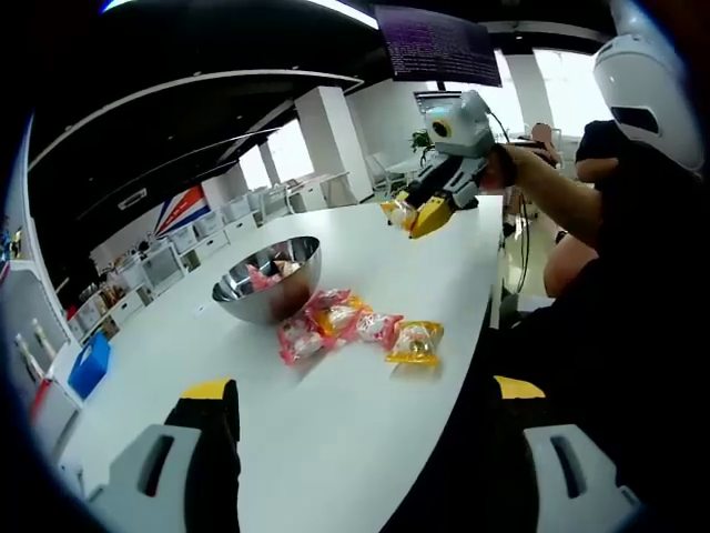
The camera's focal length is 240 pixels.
farther from camera: the point at (458, 384) or the point at (515, 284)?
the point at (515, 284)
farther from camera: the point at (438, 307) or the point at (346, 301)?
the point at (346, 301)
farther from camera: the point at (516, 300) or the point at (331, 217)?
the point at (331, 217)
camera to the point at (303, 327) distance pls
30.6 cm
How much is the distance from the point at (516, 300) to the point at (458, 384)?
27.1 cm
